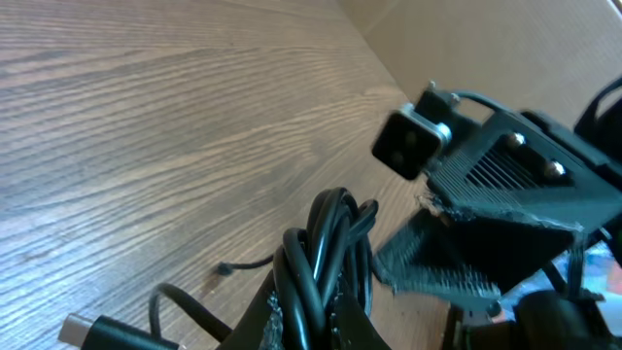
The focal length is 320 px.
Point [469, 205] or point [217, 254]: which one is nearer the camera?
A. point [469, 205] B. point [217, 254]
A. point [469, 205]
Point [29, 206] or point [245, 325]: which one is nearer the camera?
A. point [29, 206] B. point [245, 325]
B. point [245, 325]
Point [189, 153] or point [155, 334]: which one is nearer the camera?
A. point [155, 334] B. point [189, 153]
A. point [155, 334]
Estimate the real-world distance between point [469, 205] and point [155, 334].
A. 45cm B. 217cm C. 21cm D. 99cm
C. 21cm
